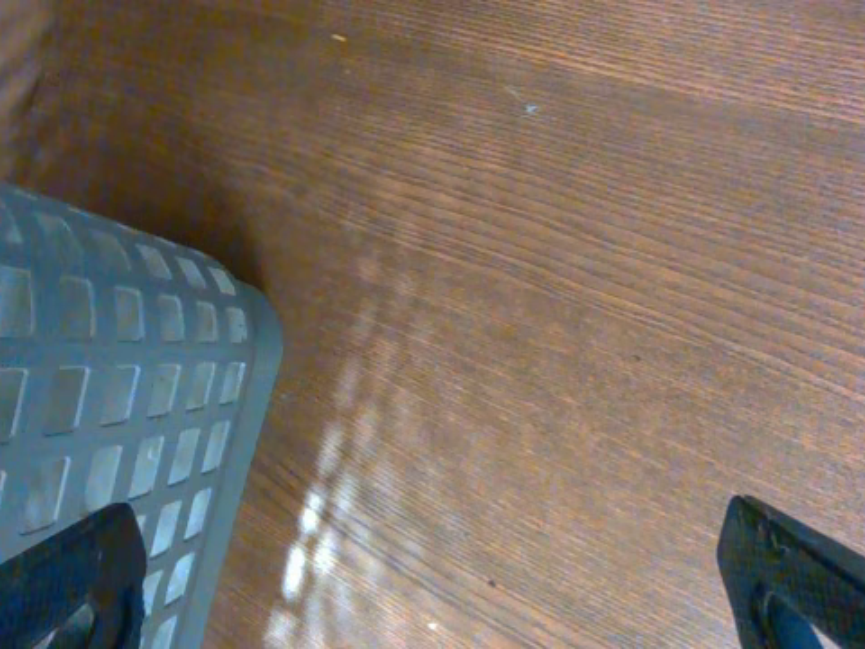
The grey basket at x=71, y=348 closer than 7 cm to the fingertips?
no
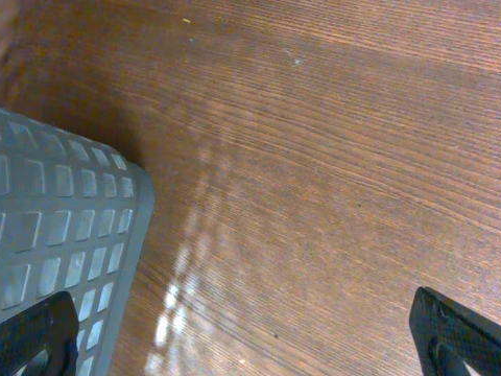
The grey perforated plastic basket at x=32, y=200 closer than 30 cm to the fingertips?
yes
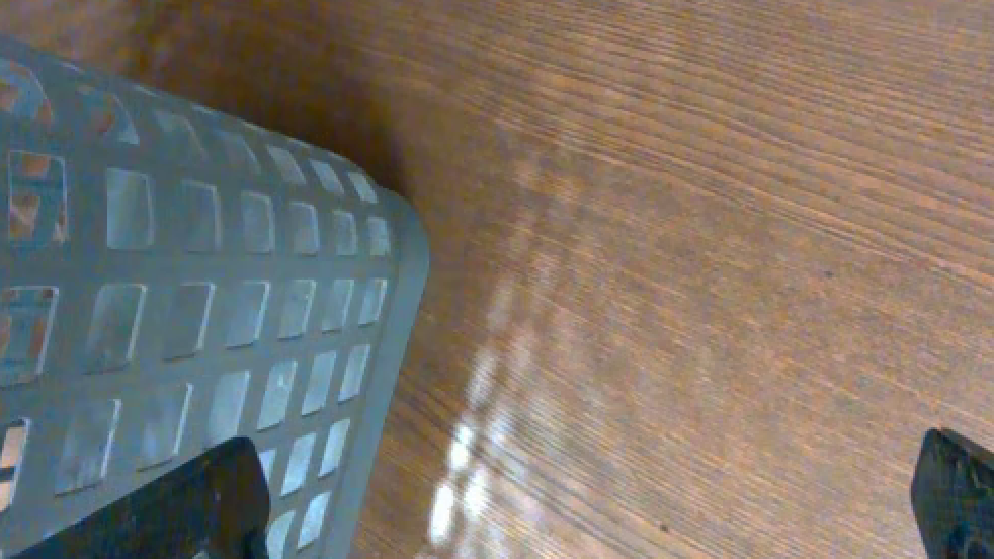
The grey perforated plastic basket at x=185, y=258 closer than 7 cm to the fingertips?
no
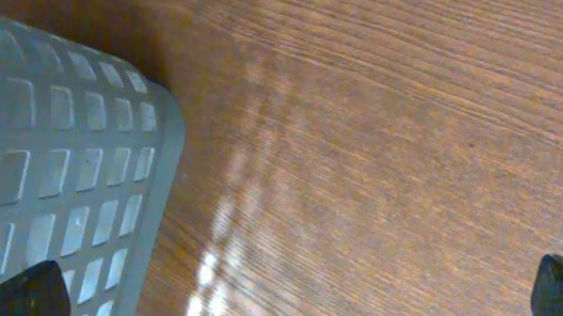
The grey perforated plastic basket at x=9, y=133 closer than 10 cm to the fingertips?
no
